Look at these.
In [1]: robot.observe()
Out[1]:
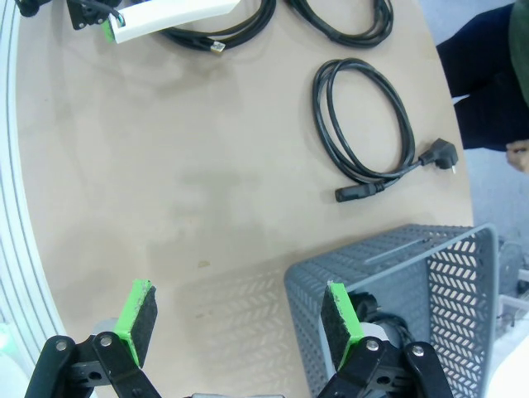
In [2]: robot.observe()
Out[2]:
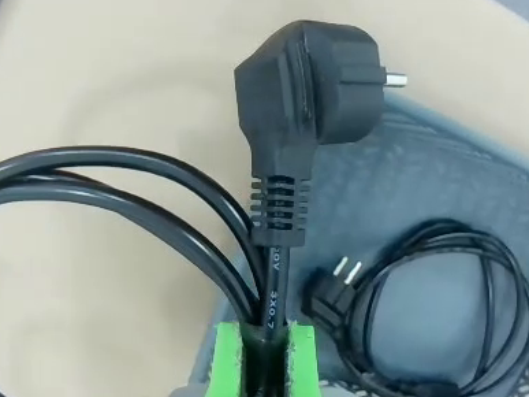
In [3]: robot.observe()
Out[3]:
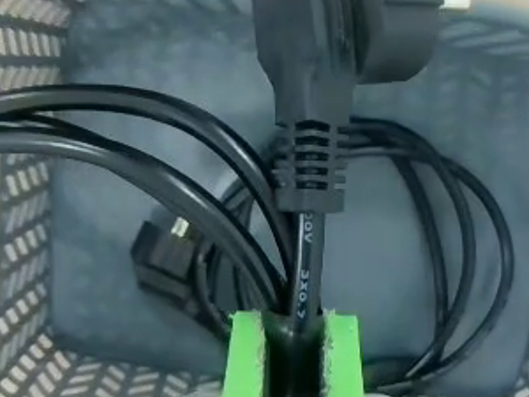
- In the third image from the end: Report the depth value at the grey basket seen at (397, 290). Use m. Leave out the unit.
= 0.366
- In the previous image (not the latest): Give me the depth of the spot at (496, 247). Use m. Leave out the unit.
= 0.354
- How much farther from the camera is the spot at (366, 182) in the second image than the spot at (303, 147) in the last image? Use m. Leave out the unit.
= 0.216
